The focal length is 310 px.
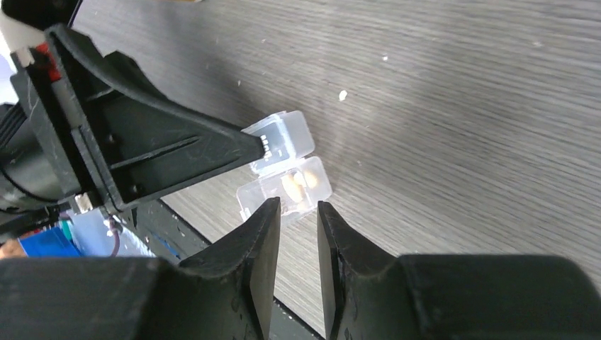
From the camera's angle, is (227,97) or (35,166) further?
(227,97)

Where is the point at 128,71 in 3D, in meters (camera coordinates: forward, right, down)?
(0.193, -0.110, -0.064)

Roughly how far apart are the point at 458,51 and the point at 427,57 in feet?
0.040

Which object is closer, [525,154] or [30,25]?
[525,154]

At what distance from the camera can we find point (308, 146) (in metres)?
0.175

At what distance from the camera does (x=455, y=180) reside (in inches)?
5.46

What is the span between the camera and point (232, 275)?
6.1 centimetres

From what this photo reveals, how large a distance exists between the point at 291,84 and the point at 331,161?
51mm

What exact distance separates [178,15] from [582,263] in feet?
0.886

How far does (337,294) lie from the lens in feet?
0.224

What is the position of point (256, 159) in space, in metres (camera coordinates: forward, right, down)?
(0.167, -0.025, -0.007)

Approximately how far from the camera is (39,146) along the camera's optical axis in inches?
6.52

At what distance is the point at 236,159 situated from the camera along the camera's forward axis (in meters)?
0.169

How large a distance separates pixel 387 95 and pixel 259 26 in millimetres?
89

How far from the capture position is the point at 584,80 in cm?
10.1

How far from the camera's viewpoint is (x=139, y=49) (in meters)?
0.270

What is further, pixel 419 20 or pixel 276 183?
pixel 276 183

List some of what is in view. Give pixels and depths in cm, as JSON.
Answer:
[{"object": "box", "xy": [283, 142], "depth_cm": 16.6}]
